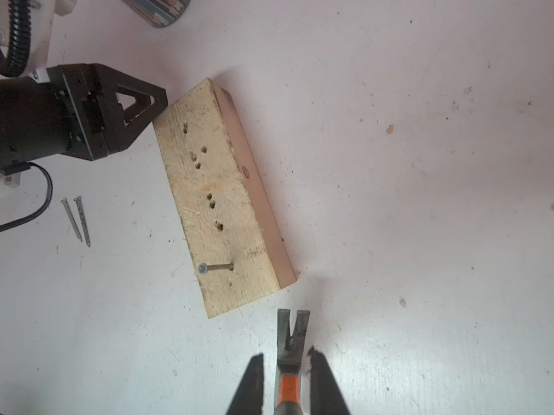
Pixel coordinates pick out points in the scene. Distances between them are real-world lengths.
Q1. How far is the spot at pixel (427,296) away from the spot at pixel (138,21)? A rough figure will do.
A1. around 46 cm

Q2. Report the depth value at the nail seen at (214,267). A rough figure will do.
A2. around 27 cm

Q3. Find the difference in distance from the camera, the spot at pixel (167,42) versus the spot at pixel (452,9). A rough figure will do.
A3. around 14 cm

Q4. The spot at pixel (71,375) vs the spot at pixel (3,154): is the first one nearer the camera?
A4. no

